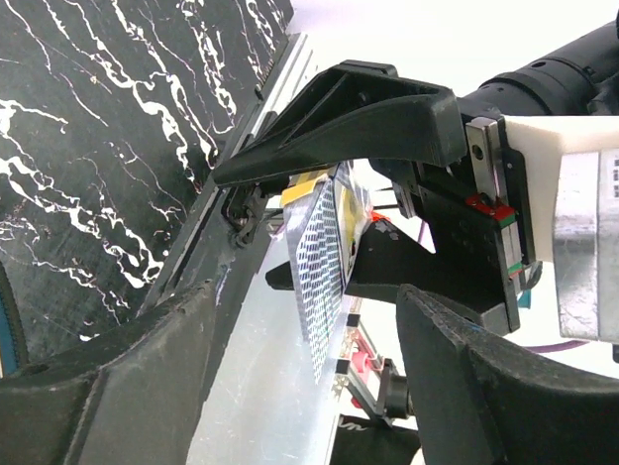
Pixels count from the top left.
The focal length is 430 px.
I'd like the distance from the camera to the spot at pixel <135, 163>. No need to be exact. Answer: About 40 cm.
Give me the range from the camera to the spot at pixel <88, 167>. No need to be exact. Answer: About 35 cm.
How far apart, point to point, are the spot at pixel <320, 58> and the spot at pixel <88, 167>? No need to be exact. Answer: About 53 cm.
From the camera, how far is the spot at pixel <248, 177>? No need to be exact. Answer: About 20 cm.
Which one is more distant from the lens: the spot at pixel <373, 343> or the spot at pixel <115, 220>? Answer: The spot at pixel <373, 343>.
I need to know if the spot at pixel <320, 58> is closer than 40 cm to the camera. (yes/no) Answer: No.
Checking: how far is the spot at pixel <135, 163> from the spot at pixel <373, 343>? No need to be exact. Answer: About 79 cm.
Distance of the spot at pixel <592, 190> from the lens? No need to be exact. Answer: About 10 cm.
